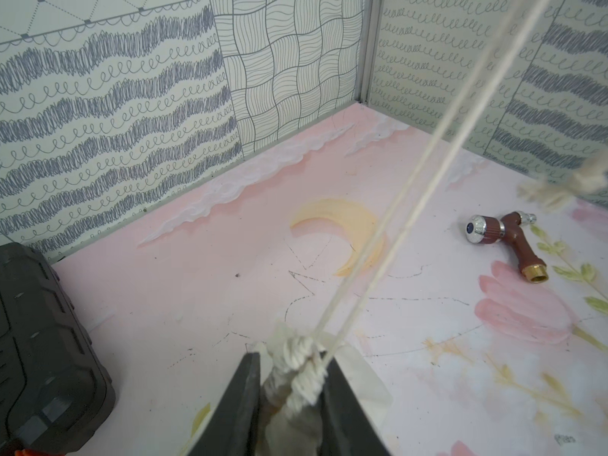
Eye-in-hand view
[request] between the point at x=262, y=121 and the point at x=219, y=25 which is further from camera
Reply in plain English.
[reply] The point at x=262, y=121 is the farther one.
[request] Between the brown hose fitting located at x=508, y=240 and the point at x=219, y=25, how far is it? A rough figure will do. Reply in plain English.
[reply] roughly 55 cm
[request] What's the camera's distance to the brown hose fitting located at x=508, y=240? A rough figure will do. Reply in plain English.
[reply] I'd estimate 39 cm.
[request] closest to cam between the point at x=166, y=241 and the point at x=56, y=441? Reply in plain English.
[reply] The closer one is the point at x=56, y=441.
